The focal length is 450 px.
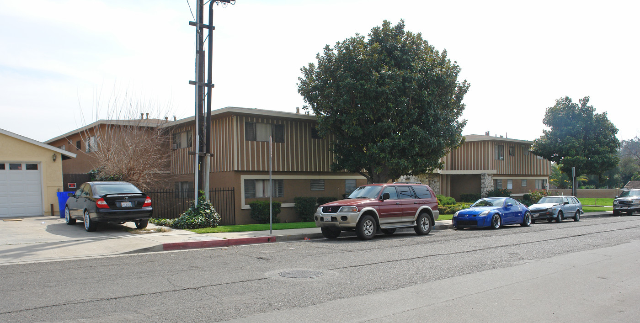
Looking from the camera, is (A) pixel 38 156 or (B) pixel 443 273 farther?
(A) pixel 38 156

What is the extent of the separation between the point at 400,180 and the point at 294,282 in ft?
75.6

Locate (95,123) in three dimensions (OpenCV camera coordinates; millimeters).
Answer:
(-11680, -1976, 23188)

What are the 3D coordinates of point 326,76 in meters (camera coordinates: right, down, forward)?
(0.30, -3.81, 19.95)

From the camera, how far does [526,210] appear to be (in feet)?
63.2

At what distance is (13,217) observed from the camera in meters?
18.0

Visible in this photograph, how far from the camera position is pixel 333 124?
789 inches

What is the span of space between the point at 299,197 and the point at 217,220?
20.0 feet

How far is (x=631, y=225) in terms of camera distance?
18.2m

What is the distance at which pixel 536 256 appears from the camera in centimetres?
1020

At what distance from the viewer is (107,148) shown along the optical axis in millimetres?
21094

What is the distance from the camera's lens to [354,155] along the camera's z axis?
20.2 m

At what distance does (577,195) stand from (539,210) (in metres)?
32.3

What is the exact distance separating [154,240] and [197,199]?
13.7ft

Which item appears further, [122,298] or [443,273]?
[443,273]

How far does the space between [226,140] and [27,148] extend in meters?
8.24

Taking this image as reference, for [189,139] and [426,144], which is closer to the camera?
[426,144]

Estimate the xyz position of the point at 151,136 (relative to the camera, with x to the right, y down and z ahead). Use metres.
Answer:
(-8.57, -1.28, 22.58)

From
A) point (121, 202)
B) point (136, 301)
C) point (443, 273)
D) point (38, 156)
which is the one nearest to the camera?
point (136, 301)

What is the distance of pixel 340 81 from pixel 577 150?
22.0 meters

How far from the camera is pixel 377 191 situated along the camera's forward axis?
47.0ft

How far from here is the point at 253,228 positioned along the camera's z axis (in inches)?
609

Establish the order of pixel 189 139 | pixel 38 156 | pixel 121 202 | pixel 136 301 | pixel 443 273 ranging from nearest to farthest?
pixel 136 301
pixel 443 273
pixel 121 202
pixel 38 156
pixel 189 139
